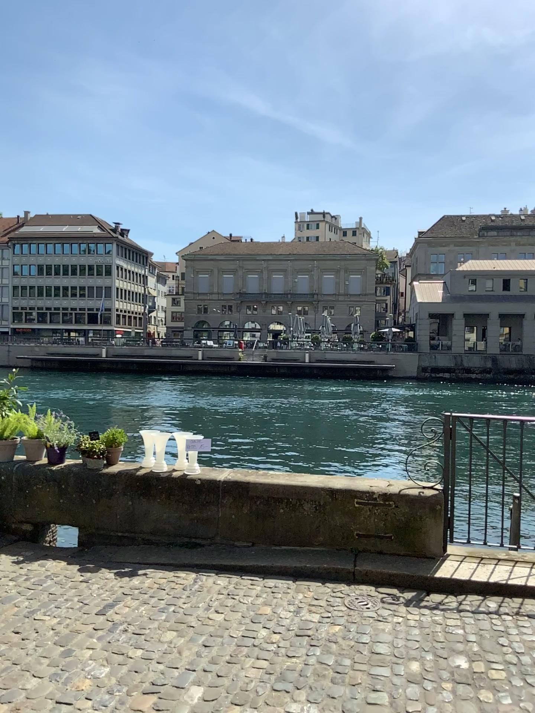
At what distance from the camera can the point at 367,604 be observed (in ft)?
11.8

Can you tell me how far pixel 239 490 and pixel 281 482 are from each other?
0.34 meters

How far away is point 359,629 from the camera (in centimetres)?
326

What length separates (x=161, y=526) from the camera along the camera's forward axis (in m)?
4.74

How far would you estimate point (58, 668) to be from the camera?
280 cm

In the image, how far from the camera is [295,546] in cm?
451

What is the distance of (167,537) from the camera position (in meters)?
4.72

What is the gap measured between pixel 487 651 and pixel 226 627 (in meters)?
1.38

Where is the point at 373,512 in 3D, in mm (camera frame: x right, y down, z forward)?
(781, 1179, 4426)

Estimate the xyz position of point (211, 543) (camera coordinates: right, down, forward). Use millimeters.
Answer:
(-446, 1479, 4652)

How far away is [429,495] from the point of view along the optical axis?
14.4ft

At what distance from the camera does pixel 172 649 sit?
120 inches

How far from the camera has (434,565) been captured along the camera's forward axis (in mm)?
4230

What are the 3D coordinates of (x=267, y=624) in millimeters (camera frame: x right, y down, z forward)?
(-6, 1506, 3316)
